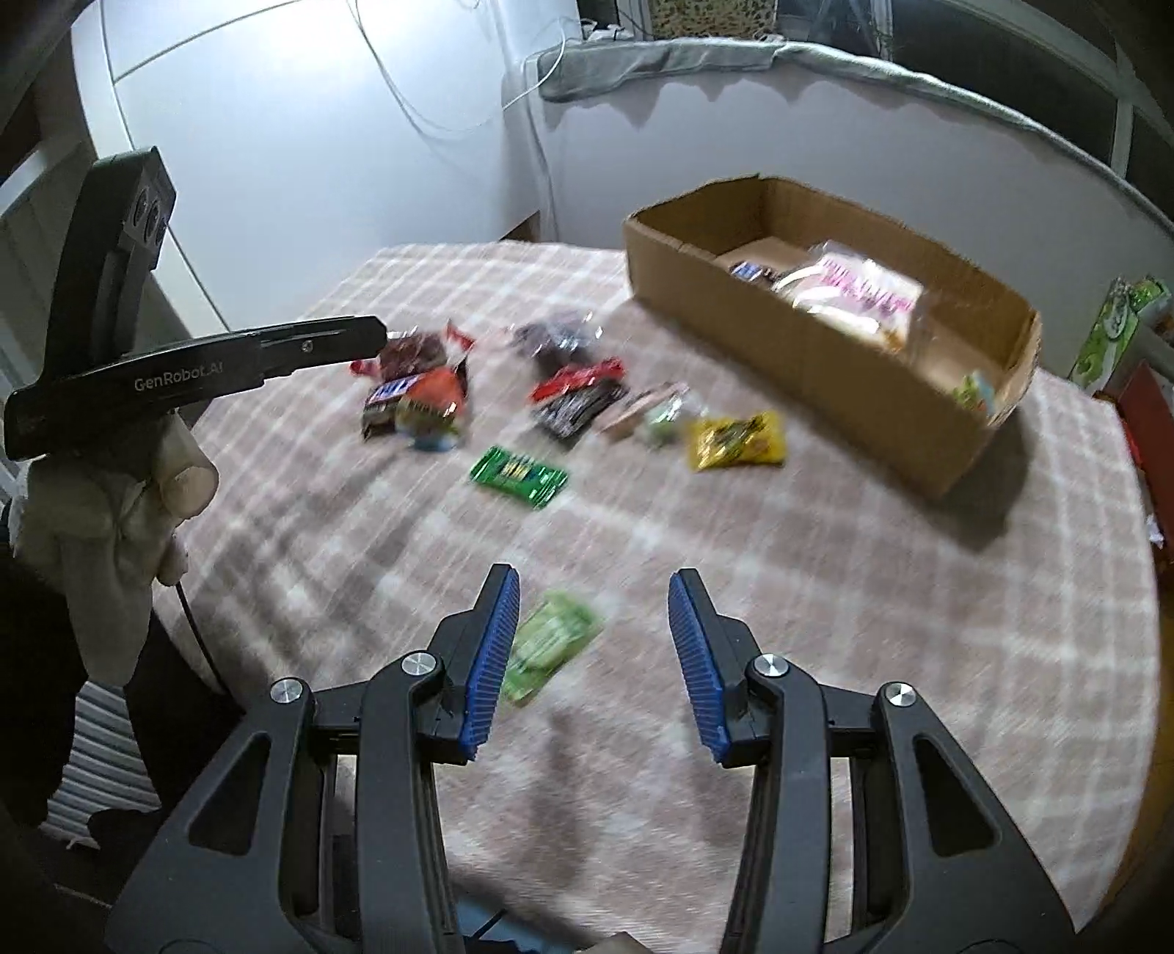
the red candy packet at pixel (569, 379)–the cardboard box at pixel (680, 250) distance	0.097 m
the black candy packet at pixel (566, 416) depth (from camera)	0.239 m
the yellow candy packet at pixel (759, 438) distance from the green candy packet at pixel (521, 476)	0.118 m
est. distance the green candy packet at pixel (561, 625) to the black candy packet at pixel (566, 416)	0.112 m
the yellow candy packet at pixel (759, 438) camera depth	0.209 m
